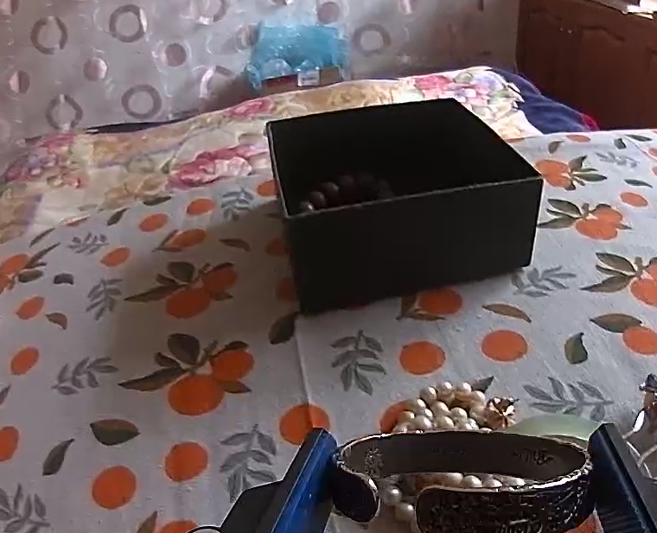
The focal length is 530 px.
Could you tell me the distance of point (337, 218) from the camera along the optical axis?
0.772 feet

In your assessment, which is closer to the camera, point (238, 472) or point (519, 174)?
point (238, 472)

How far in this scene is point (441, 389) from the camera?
211mm

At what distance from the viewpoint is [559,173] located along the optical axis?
36.4cm

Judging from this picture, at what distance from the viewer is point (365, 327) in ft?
0.834

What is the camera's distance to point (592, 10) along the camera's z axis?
5.261 ft

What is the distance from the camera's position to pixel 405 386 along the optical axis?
0.729 ft

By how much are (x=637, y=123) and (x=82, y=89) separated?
2046 mm

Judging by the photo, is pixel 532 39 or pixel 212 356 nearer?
pixel 212 356

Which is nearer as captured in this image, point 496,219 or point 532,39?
point 496,219

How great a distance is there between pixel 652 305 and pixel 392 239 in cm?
14.3

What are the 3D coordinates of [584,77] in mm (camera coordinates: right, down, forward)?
(923, -737, 1746)

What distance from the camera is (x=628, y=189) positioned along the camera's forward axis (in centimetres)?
34.1

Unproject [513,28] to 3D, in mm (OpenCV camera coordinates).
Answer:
(751, -1067, 2071)

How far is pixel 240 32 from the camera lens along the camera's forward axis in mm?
1924

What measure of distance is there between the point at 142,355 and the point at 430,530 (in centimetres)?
20.6

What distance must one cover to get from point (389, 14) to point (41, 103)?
1.429 metres

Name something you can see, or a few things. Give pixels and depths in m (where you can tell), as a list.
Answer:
- orange-print cloth (118, 371): 0.250 m
- open black box (409, 212): 0.241 m
- pale pearl strand (453, 410)
- dark silver cuff bangle (465, 479)
- dark brown beaded bracelet (343, 193)
